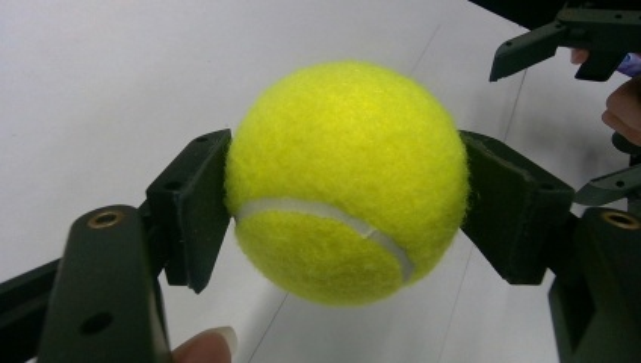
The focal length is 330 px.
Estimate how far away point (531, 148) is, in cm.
27.2
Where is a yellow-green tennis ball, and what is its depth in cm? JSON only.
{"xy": [345, 177], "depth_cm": 5.9}
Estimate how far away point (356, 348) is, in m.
0.179
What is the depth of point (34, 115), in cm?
20.1
